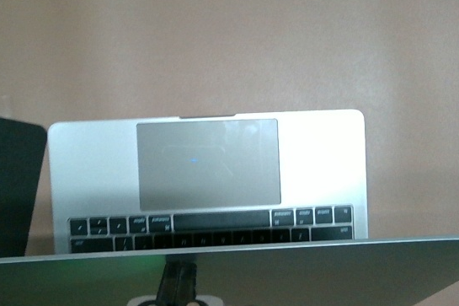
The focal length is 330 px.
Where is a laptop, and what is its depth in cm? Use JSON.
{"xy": [237, 180], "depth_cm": 31.4}
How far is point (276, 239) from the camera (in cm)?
31.5
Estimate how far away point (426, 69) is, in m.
0.321
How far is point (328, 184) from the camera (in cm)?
31.6
